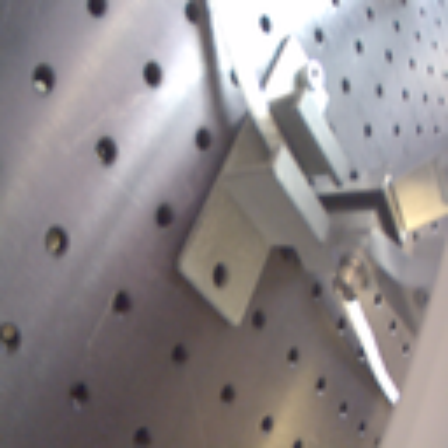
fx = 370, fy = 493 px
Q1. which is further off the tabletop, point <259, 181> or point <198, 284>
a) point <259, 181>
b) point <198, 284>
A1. a

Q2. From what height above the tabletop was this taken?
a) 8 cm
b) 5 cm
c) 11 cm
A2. c

